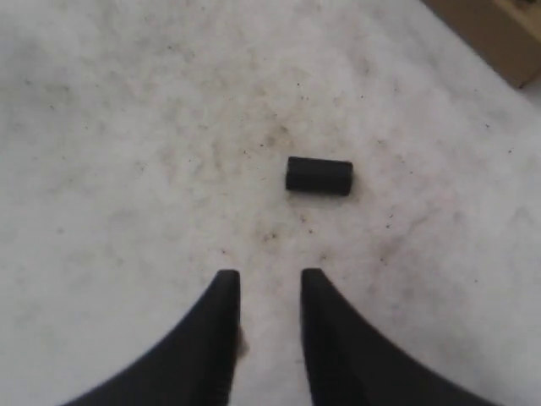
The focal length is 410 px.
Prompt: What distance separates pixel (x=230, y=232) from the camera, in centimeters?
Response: It's roughly 22.8 centimeters from the lens.

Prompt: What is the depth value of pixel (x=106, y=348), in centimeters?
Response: Looks like 21.9 centimeters.

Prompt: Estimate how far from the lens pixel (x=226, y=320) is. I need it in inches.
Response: Estimated at 3.6 inches.

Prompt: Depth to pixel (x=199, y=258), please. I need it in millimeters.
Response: 227 millimeters, roughly.

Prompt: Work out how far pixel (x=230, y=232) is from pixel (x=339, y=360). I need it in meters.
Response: ~0.159 meters

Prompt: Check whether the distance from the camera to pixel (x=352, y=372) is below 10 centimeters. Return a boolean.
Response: true

